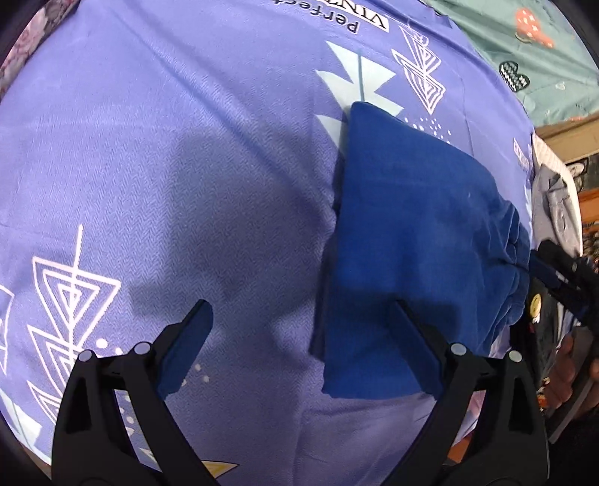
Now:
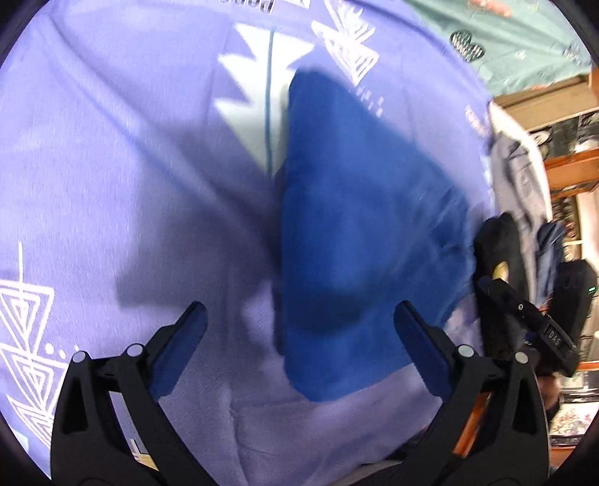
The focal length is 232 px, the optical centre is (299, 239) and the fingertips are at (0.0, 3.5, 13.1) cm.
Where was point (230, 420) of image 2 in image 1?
[298, 428]
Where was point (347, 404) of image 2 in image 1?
[395, 416]
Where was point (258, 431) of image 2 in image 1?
[320, 439]
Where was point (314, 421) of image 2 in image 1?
[366, 431]
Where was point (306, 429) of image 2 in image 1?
[358, 438]
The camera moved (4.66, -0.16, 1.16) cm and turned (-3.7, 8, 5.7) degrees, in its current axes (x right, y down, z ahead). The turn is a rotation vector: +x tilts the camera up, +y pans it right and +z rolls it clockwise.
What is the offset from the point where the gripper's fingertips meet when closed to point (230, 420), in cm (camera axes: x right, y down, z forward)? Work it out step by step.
Same point in image 1: (298, 428)
Lens distortion: too large to triangulate
Depth ≈ 13.2 cm
Right of the camera ≈ -5.4 cm
Down from the camera ≈ 14.0 cm
Offset = (right, down, depth) − fingertips = (-5.4, 14.0, 13.2) − (0.0, 3.5, 13.1) = (-5.4, 10.5, 0.1) cm
Would closing now pinch that exact spot? no
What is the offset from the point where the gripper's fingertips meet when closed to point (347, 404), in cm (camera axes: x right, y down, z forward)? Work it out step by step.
Same point in image 1: (395, 416)
Lens distortion: too large to triangulate
Depth ≈ 18.5 cm
Right of the camera ≈ 4.9 cm
Down from the camera ≈ 16.6 cm
Offset = (right, down, depth) − fingertips = (4.9, 16.6, 18.5) − (0.0, 3.5, 13.1) = (4.9, 13.1, 5.4) cm
Would closing now pinch that exact spot? no
